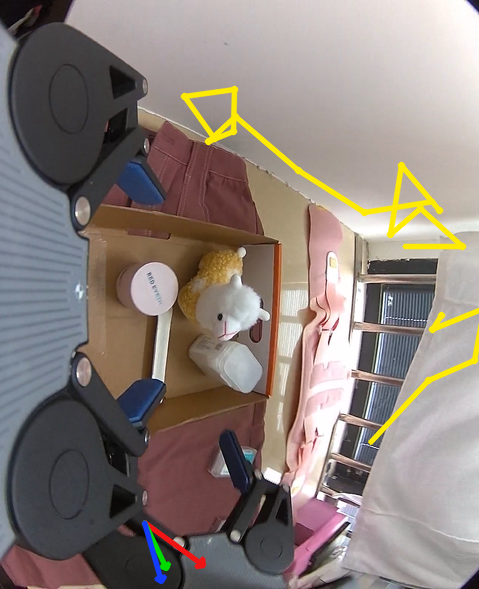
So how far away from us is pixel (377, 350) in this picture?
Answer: Approximately 28.1 in.
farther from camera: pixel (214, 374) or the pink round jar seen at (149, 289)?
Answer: Pixel (214, 374).
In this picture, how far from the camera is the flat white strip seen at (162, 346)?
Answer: Approximately 12.8 in.
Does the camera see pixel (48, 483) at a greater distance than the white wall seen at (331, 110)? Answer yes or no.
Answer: No.
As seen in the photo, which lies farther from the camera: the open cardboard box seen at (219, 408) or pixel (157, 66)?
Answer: The open cardboard box seen at (219, 408).
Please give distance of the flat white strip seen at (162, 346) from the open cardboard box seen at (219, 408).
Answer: Approximately 4.2 in.
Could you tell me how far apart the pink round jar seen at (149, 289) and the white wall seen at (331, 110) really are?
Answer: Approximately 12.0 in.
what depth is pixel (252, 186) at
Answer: Approximately 17.6 in.
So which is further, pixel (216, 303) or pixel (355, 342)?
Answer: Pixel (355, 342).
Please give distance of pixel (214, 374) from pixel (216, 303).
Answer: Approximately 4.4 in.
